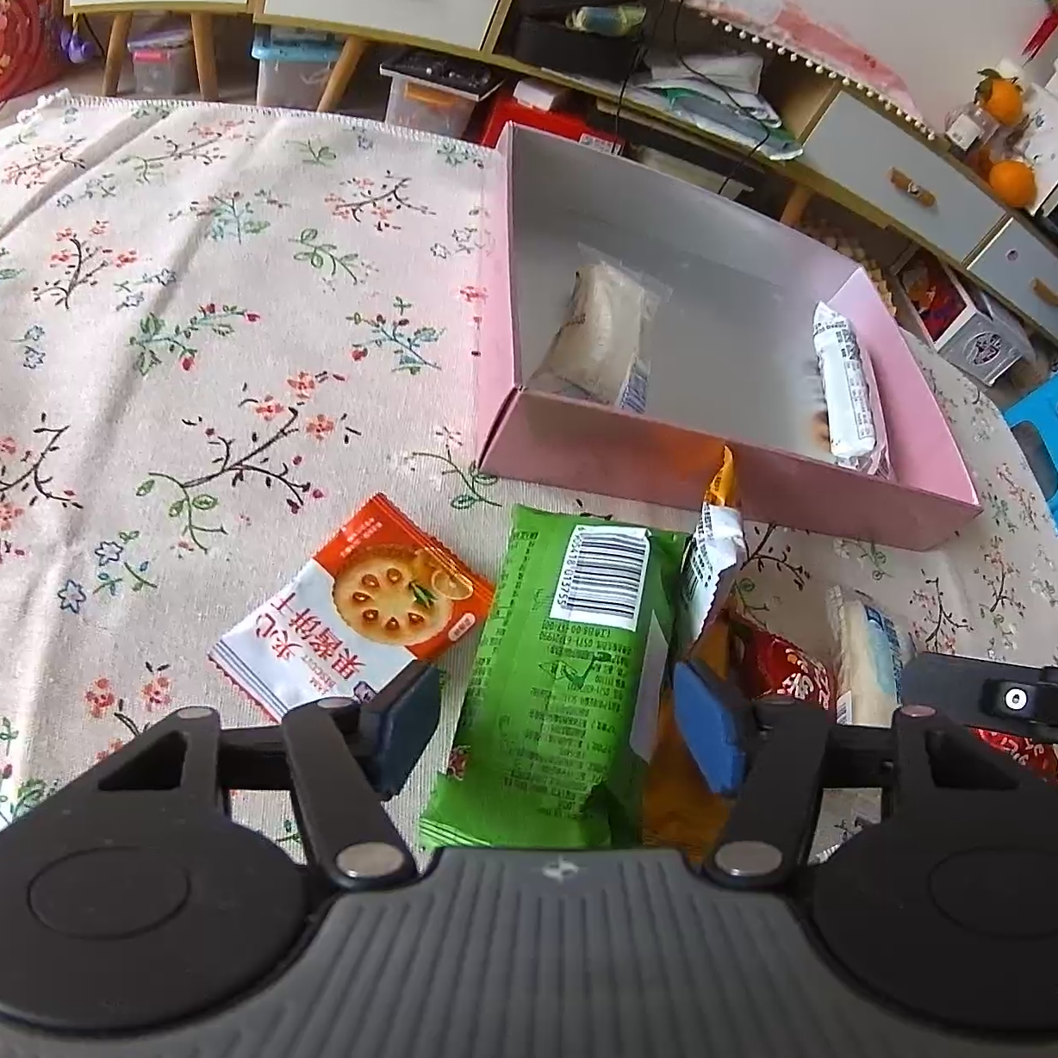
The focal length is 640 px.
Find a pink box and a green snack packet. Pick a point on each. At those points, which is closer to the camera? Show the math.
Pink box: pixel (733, 367), depth ≈ 32.3 cm
Green snack packet: pixel (561, 706), depth ≈ 14.5 cm
Compare the depths: 14.5 < 32.3
Answer: green snack packet
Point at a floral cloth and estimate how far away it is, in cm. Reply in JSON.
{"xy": [164, 336], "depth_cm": 20.4}
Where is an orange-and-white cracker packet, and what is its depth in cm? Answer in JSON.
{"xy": [383, 597], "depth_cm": 17.7}
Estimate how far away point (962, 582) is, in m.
0.31
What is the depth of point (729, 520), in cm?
18.7
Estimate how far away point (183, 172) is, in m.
0.25
